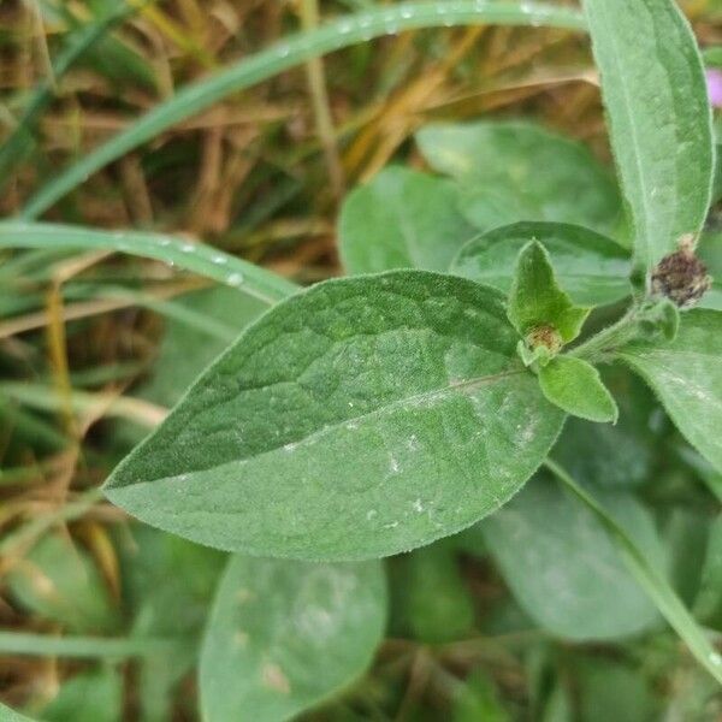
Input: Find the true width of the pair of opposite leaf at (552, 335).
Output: Roughly 1.1 centimetres
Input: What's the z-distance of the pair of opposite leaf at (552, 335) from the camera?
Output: Roughly 21.3 centimetres
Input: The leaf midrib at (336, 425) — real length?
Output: Roughly 5.9 centimetres
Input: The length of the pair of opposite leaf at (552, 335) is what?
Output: Roughly 2.4 centimetres
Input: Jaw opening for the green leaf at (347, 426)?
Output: Roughly 3.6 centimetres
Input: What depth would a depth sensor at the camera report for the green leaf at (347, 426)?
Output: Roughly 20.5 centimetres
